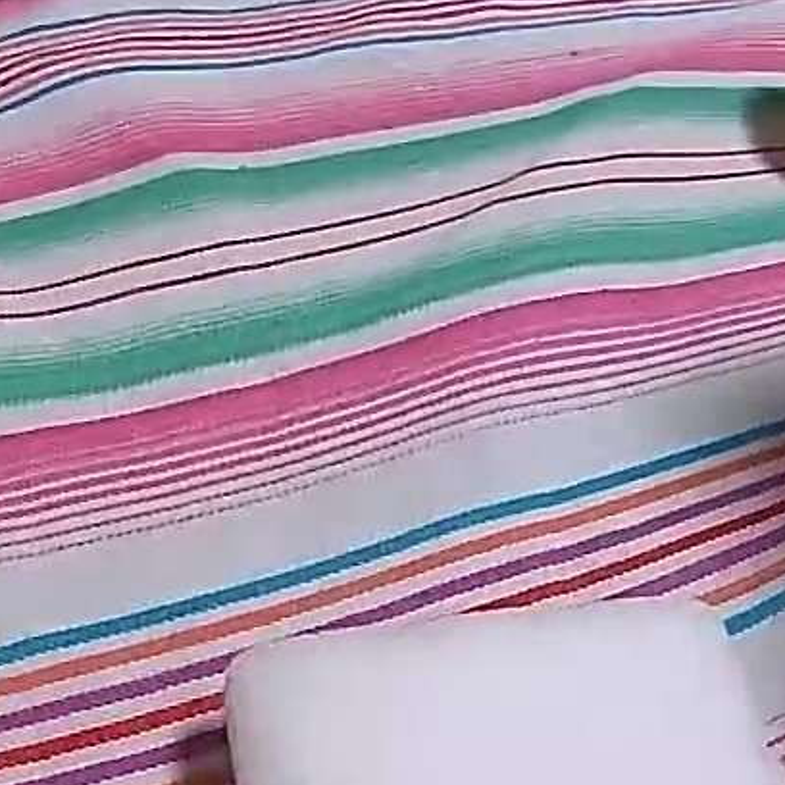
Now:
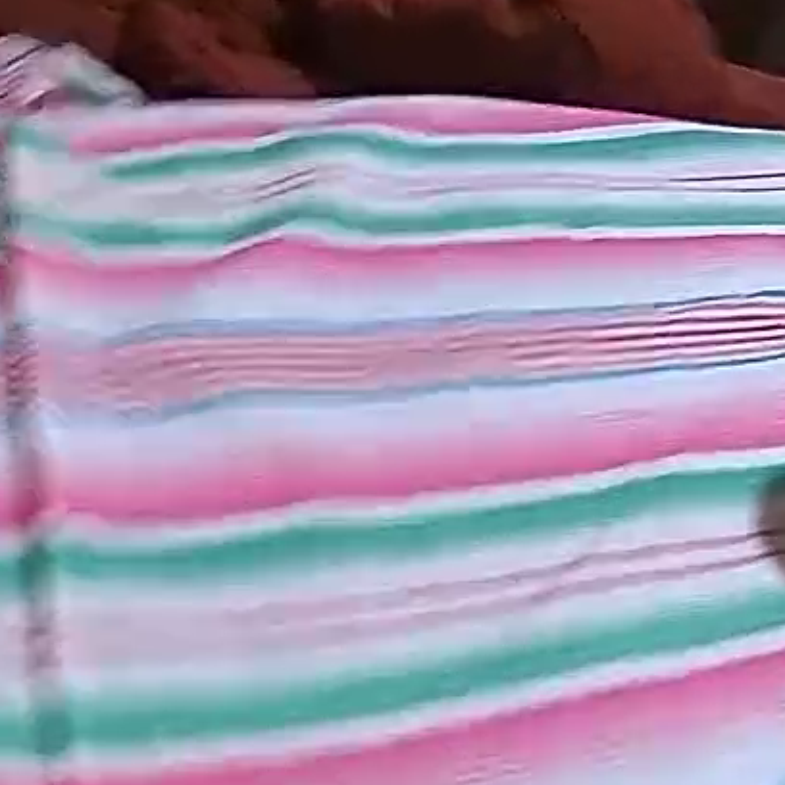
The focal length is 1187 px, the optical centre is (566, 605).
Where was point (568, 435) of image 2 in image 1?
[498, 75]
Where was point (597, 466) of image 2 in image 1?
[537, 99]
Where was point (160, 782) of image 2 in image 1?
out of view
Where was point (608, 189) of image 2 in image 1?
out of view
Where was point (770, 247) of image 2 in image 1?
out of view
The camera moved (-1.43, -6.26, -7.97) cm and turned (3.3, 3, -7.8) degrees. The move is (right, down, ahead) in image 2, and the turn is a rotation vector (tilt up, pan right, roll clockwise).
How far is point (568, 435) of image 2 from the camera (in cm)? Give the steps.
In image 1: (498, 75)
Lens distortion: too large to triangulate
Depth ≈ 34.6 cm
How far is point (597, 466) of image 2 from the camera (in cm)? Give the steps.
In image 1: (537, 99)
Lens distortion: too large to triangulate
Depth ≈ 34.1 cm
